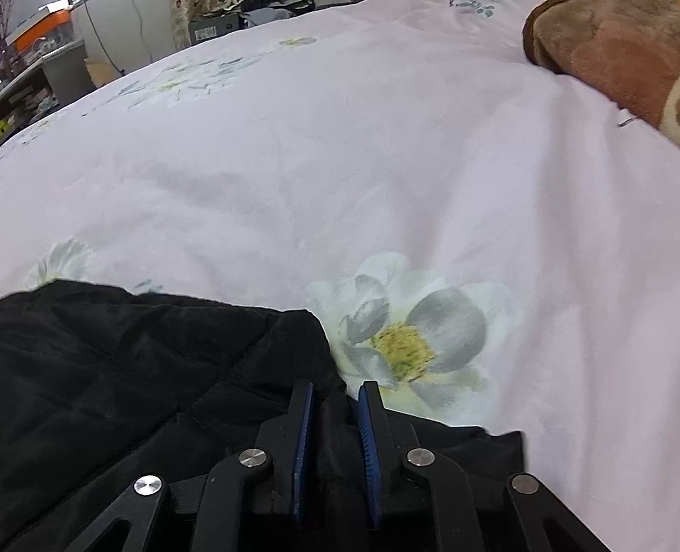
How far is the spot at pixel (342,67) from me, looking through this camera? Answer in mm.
369 mm

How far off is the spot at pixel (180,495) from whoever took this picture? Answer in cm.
6.2 cm

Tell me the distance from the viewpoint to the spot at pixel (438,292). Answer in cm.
16.1 cm

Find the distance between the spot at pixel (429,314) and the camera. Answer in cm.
15.5 cm

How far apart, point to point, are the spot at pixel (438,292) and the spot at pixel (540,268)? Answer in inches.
2.3 in

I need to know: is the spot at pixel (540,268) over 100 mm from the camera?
Yep

